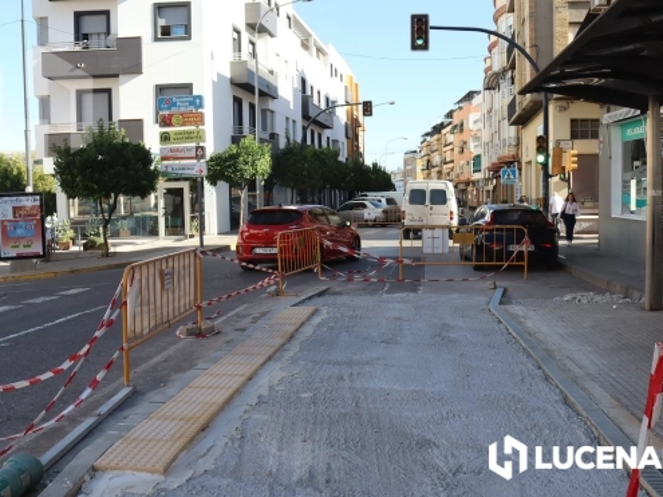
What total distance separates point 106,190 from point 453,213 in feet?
38.4

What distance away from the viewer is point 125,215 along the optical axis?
36.1 metres

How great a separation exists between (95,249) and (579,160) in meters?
20.8

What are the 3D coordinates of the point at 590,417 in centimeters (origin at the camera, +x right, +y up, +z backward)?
(184, -120, -566)

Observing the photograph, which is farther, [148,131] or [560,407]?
[148,131]

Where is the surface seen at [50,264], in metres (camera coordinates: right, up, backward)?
(-8.29, -0.47, -23.75)

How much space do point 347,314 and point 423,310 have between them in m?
1.19

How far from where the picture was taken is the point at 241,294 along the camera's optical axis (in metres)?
13.8

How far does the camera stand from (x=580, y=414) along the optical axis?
19.5 feet

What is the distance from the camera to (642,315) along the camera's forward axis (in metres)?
10.6

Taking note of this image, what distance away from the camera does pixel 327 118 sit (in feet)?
213

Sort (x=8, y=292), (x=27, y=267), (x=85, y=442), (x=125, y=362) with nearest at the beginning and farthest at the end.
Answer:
(x=85, y=442) < (x=125, y=362) < (x=8, y=292) < (x=27, y=267)

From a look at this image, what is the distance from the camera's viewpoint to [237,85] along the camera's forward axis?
130ft

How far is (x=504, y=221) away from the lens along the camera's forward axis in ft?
57.8

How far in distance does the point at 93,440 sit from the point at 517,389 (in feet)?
11.4

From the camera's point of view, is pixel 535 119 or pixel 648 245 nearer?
pixel 648 245

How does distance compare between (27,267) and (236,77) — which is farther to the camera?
(236,77)

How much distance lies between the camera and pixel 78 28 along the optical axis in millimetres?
36478

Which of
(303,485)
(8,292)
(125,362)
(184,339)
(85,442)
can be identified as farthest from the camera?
(8,292)

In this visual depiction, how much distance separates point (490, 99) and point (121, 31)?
45.3 metres

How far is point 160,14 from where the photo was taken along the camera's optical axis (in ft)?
118

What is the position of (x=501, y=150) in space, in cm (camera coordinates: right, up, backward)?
(1311, 753, -6129)

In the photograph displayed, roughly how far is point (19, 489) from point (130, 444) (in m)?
0.92
